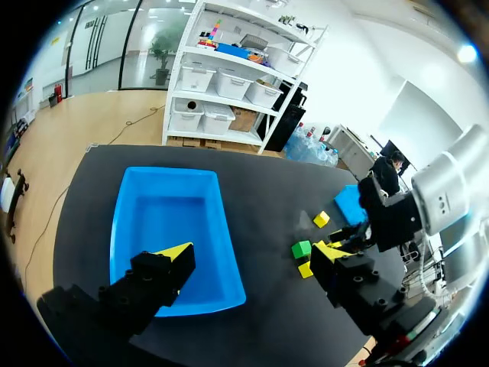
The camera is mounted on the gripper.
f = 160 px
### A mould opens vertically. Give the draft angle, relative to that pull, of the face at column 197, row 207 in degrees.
89°

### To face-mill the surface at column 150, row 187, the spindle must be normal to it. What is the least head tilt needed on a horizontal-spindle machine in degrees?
3°

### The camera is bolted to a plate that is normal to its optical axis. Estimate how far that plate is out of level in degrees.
48°

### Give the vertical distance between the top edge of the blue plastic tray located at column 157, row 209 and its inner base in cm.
7 centimeters

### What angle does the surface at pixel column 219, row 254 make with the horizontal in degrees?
85°

